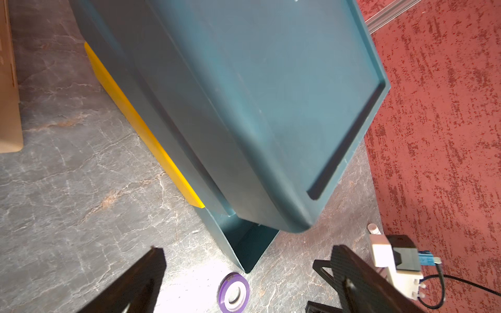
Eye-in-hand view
the purple tape roll at x=235, y=284 position wrt fingertips = Left 2 cm, down 22 cm and forward 11 cm.
